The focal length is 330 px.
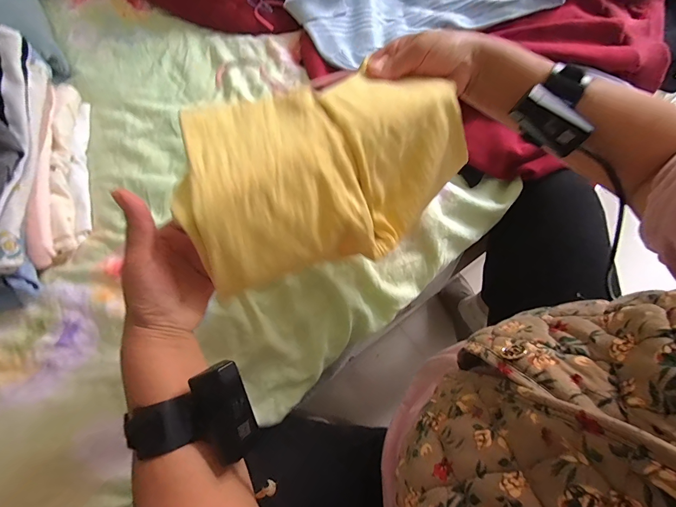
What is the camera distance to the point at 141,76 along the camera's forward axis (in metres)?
0.604

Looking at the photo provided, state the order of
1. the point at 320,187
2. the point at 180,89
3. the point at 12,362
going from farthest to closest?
the point at 180,89 → the point at 12,362 → the point at 320,187

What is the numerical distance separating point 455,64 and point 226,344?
1.365 ft

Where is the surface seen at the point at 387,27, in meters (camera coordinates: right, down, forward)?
(0.093, -0.426, 0.626)

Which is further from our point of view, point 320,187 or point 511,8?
point 511,8

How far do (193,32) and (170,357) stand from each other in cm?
64.3

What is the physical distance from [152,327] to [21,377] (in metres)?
0.300

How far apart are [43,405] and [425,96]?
55.8 centimetres

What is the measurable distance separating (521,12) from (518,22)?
0.019 m

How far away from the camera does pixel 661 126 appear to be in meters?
0.302

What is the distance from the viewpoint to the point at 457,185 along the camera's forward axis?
1.705 feet

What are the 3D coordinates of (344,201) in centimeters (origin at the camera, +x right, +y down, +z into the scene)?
(0.6, -4.8, 30.7)

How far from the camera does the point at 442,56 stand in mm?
341

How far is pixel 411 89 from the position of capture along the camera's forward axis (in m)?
0.337

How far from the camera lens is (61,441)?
370mm

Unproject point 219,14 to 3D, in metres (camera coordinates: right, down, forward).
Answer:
(-0.226, -0.455, 0.633)

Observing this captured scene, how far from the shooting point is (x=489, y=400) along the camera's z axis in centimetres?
23.2

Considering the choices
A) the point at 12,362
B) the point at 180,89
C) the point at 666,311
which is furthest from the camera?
the point at 180,89

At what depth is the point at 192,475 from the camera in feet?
0.788

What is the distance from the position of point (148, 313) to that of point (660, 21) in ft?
2.954

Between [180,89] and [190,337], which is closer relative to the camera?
[190,337]

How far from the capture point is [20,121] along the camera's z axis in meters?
0.456

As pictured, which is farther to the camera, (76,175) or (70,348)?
(76,175)
